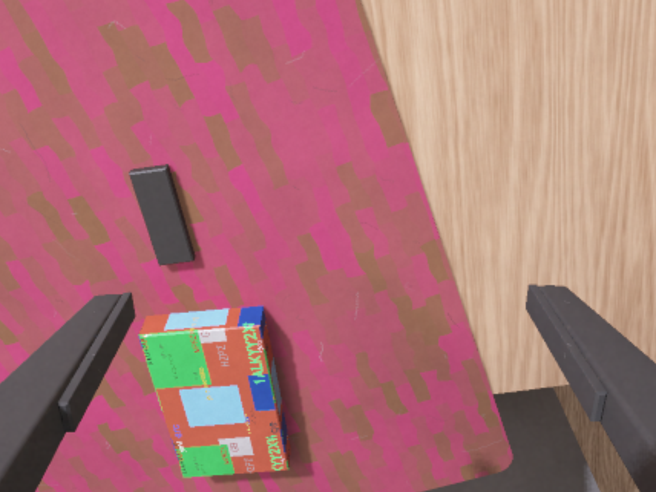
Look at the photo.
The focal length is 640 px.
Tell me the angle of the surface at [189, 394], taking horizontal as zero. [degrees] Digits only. 0
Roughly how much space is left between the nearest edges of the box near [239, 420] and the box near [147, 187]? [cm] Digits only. 3.4
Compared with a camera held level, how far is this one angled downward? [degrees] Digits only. 61
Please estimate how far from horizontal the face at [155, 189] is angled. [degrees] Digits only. 0
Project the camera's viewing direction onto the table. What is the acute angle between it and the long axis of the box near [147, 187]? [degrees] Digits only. 9
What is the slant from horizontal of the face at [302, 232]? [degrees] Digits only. 0
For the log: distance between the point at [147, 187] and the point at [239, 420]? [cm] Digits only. 14.6
